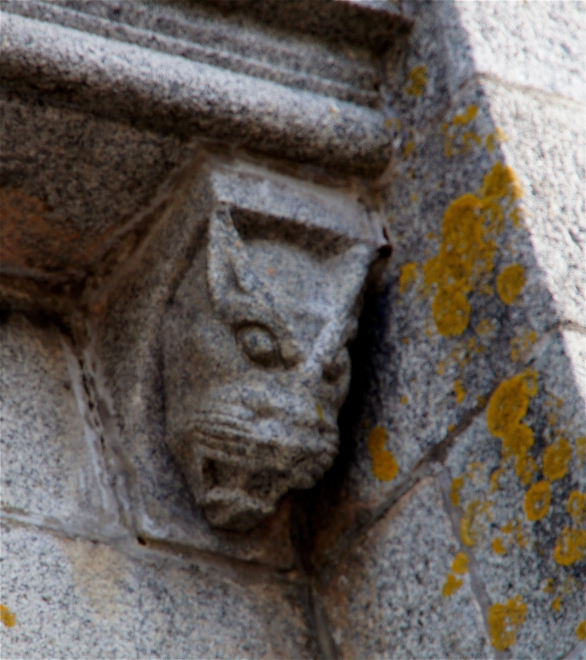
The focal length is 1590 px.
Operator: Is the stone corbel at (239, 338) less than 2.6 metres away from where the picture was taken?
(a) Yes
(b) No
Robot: (a) Yes
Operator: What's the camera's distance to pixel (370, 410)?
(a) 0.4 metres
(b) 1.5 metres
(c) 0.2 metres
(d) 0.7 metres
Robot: (b) 1.5 metres
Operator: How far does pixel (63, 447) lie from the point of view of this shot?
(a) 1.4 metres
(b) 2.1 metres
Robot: (a) 1.4 metres
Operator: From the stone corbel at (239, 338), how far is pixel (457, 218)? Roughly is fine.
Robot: 0.2 metres
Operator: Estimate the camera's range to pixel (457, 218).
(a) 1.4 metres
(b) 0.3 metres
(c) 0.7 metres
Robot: (a) 1.4 metres
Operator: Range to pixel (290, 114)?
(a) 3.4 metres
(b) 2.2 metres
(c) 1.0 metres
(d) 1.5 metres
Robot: (d) 1.5 metres
